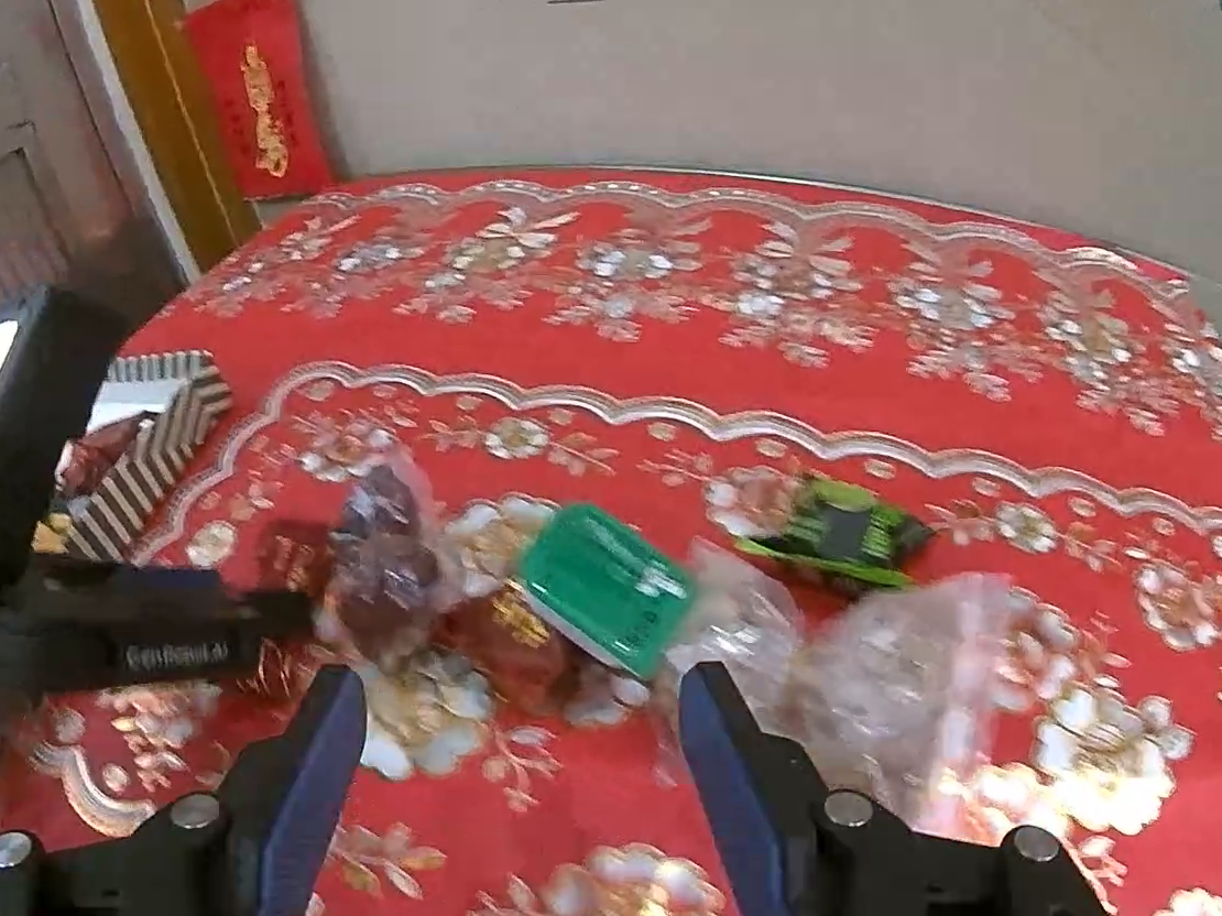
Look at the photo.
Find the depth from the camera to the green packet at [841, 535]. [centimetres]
about 21.4 cm

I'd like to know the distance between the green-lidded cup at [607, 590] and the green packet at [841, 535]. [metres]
about 0.085 m

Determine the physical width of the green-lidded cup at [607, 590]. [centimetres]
about 5.4 cm

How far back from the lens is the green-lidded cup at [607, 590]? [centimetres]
about 20.6 cm

